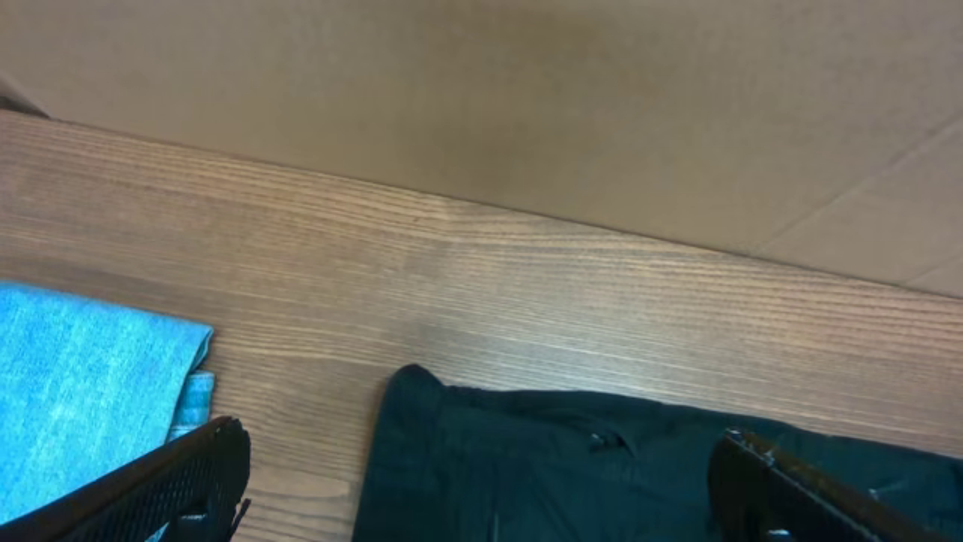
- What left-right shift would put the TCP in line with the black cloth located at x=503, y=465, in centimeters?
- 1.5 cm to the right
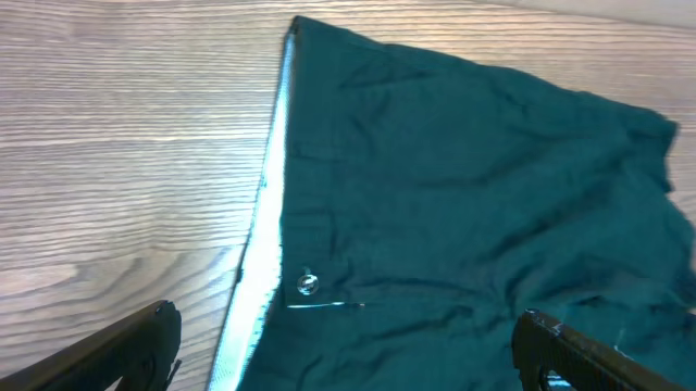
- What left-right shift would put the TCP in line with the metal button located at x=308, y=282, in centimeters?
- 3.1 cm to the left
